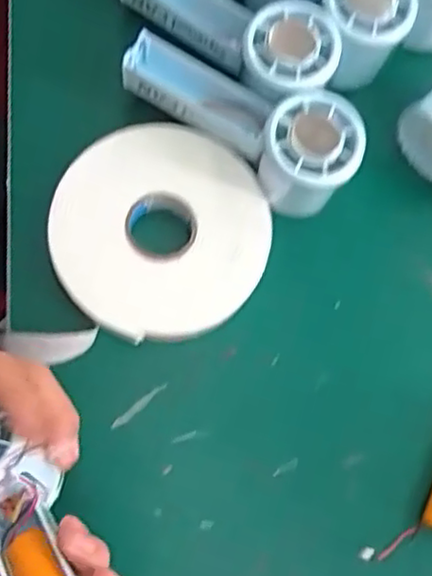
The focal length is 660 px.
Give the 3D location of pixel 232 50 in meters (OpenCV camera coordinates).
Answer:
(0.010, -0.149, 0.423)

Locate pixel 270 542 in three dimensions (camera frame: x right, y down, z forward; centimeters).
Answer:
(3.1, 14.5, 37.3)

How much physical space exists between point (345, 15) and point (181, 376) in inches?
9.43

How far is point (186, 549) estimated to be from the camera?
37.1 cm

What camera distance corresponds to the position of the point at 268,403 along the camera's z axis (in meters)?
0.399

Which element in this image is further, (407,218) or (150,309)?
(407,218)

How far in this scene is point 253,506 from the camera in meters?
0.379

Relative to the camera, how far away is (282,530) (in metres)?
0.376

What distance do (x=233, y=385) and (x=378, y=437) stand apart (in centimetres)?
9.1

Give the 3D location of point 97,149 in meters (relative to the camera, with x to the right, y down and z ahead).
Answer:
(-0.072, -0.083, 0.405)

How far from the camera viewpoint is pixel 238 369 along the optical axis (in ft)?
1.322

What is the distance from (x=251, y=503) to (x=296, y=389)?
7.3 centimetres

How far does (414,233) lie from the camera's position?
1.427ft

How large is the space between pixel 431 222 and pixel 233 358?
6.25 inches

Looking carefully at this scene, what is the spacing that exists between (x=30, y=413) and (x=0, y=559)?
0.062m

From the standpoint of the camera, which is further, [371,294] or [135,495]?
[371,294]

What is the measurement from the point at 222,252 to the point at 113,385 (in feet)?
0.338

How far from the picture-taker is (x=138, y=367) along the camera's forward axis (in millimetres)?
396

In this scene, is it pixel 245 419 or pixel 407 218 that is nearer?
pixel 245 419

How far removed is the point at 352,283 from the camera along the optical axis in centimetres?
42.2

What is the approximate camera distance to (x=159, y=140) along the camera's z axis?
0.409 metres
